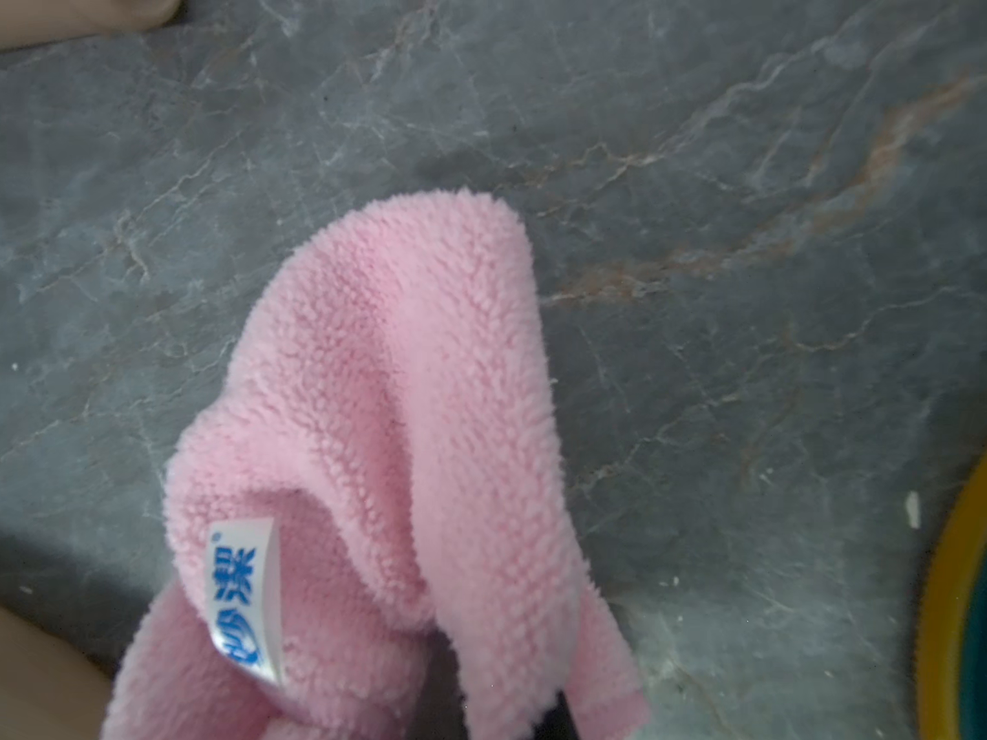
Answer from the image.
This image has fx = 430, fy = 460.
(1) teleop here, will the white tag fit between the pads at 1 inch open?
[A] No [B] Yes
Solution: B
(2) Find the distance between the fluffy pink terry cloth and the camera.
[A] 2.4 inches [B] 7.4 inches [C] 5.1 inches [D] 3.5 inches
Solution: D
